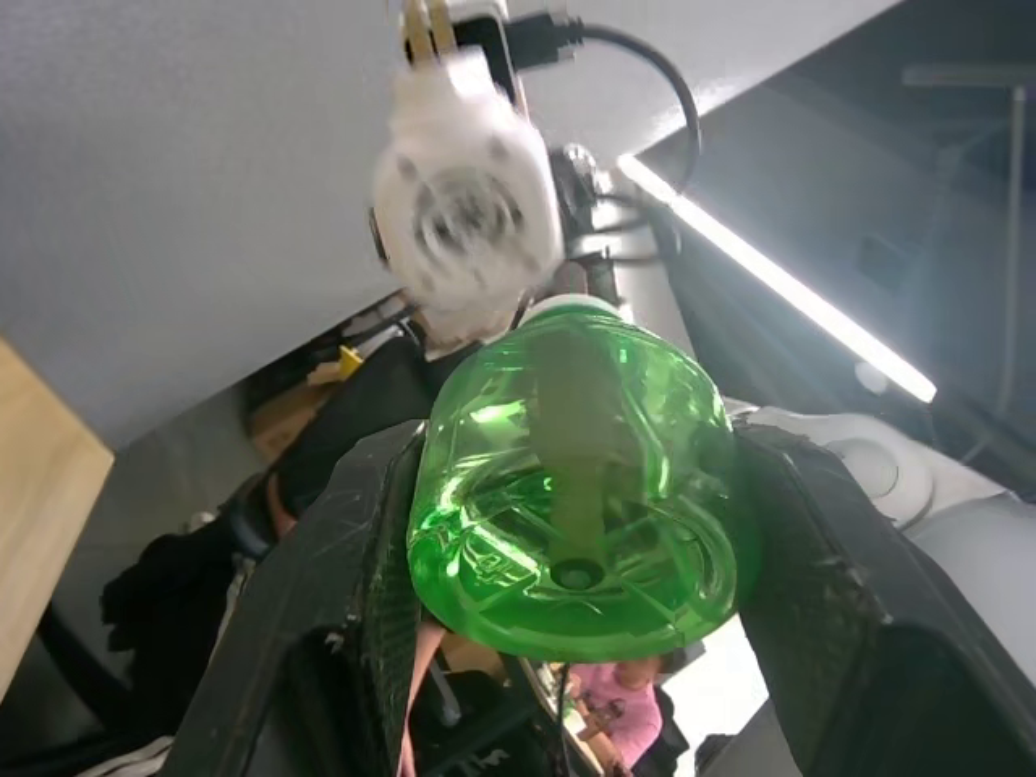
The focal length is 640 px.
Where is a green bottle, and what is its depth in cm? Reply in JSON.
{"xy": [580, 534], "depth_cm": 7.6}
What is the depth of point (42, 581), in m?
0.33
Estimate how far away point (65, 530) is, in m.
0.36
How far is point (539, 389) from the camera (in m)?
0.08
